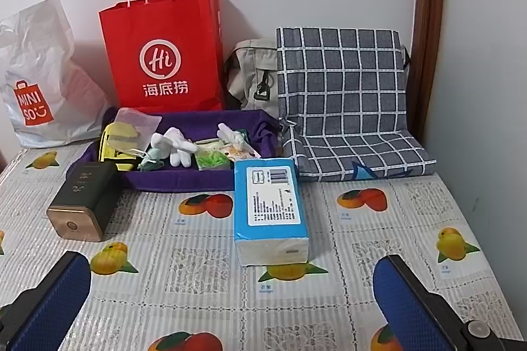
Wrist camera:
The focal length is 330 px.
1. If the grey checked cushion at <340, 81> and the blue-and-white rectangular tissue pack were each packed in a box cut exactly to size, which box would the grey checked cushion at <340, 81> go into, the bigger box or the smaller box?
the bigger box
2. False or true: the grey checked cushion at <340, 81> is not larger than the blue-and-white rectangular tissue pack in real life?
false
